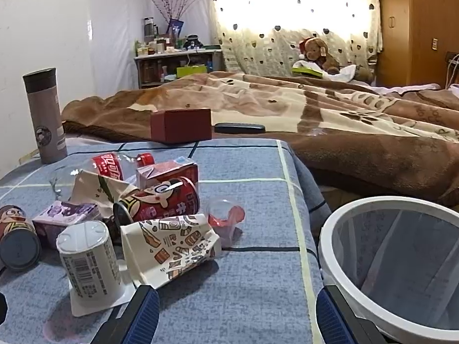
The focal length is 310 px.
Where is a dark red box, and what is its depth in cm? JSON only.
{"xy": [180, 125], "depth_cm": 56.5}
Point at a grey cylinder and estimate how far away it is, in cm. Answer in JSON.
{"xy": [42, 82], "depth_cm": 47.2}
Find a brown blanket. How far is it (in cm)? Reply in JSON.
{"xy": [428, 145], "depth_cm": 68.8}
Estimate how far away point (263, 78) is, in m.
1.608
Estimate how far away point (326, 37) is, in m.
2.303
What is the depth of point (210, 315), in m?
0.226
